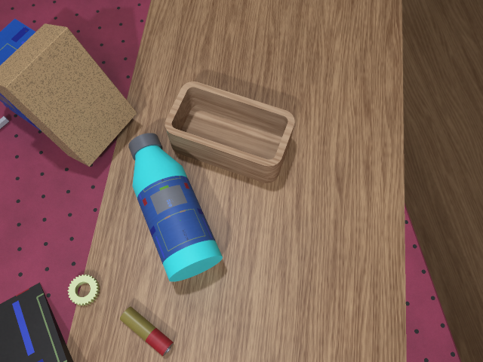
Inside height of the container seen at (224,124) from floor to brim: 1.4 inches
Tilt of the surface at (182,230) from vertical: 86°
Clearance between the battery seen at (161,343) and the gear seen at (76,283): 1.2 inches
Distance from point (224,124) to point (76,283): 8.3 inches
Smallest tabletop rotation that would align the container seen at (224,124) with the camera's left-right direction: 20°
